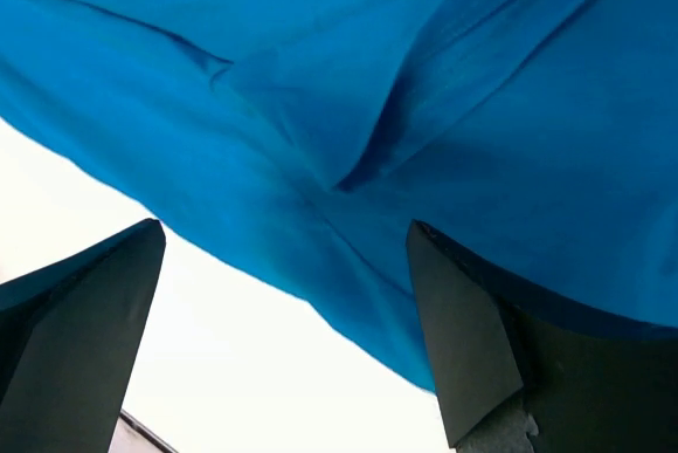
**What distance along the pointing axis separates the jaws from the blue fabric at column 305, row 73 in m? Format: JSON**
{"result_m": 0.072}

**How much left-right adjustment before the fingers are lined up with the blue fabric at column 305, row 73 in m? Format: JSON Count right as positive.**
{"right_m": 0.006}

